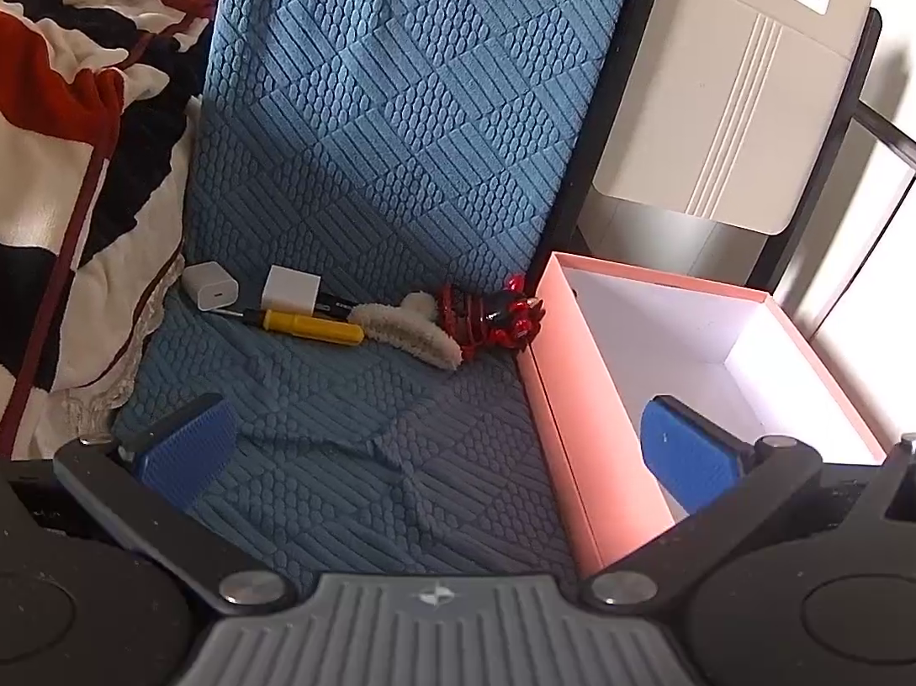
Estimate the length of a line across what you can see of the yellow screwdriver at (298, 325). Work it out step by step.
True size ≈ 15.3 cm
Opposite edges: (211, 311), (363, 336)
Size in pixels = √((363 − 211)² + (336 − 311)²) = 154 px
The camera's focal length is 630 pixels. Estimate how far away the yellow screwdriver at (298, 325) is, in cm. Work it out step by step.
Distance from the camera = focal length × true size ÷ size in pixels = 630 × 15.3 ÷ 154 = 62.6 cm
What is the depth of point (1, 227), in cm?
31.3
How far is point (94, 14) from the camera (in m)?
0.559
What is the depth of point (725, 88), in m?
0.618
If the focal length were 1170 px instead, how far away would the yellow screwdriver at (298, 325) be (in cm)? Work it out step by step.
Distance from the camera = focal length × true size ÷ size in pixels = 1170 × 15.3 ÷ 154 = 116.2 cm
